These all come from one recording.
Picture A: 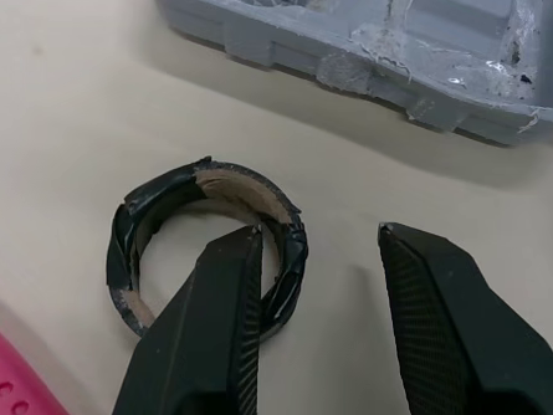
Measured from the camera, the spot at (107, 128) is 12.3 cm away.
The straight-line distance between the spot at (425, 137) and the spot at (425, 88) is 1.8 cm.
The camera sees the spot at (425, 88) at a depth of 11.2 cm.
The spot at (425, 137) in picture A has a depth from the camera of 12.8 cm.
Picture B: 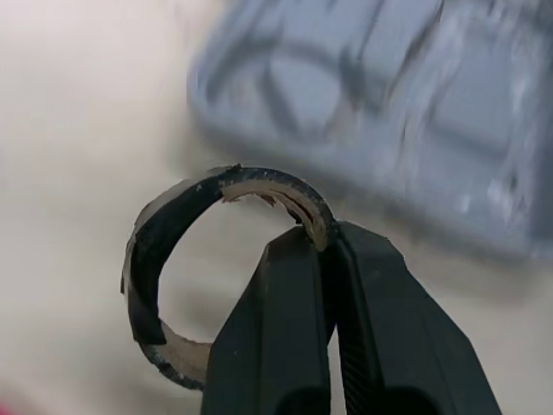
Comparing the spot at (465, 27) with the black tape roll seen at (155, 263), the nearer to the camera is the black tape roll seen at (155, 263).
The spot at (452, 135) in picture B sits 14.6 cm from the camera.
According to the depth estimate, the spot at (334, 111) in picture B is 14.2 cm from the camera.
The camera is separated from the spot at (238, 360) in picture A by 6.1 cm.
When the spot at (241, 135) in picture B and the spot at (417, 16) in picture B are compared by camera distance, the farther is the spot at (417, 16) in picture B.
